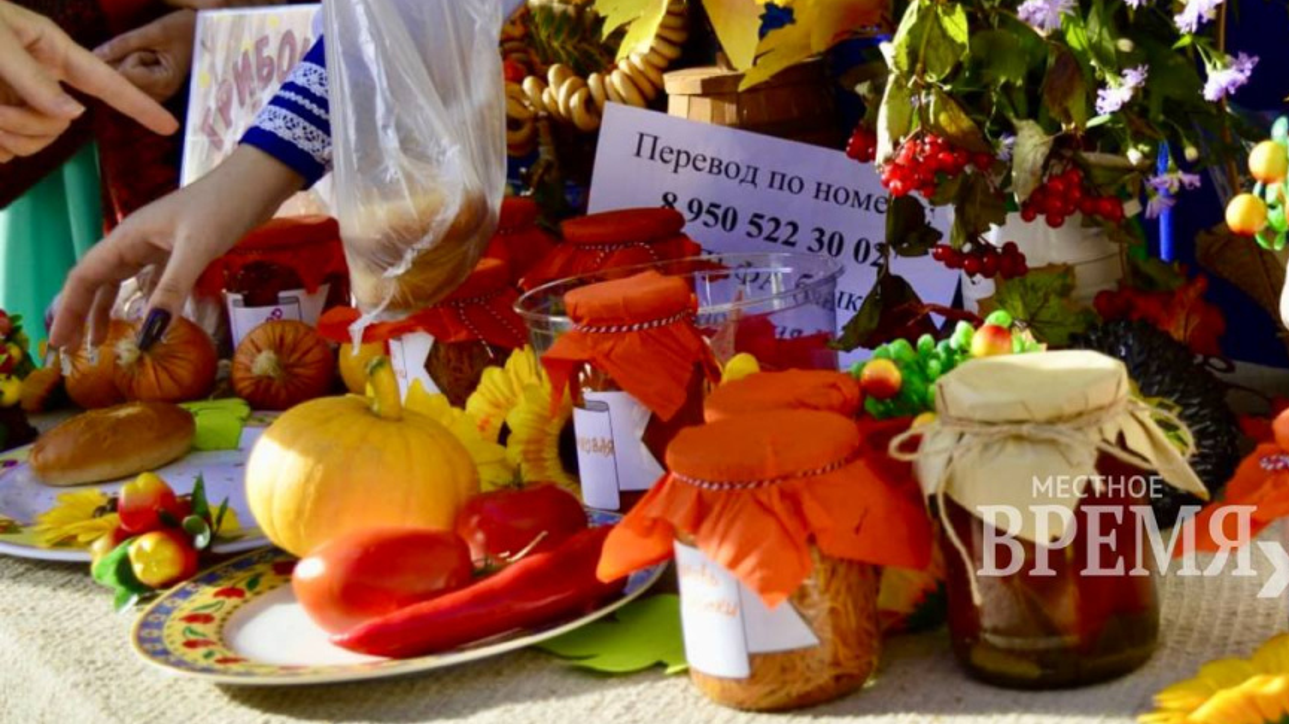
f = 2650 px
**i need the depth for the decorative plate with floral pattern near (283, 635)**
107.3 centimetres

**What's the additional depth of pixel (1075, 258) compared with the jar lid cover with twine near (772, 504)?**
25.4 centimetres

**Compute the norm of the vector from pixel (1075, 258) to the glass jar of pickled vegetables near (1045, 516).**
28.4 centimetres

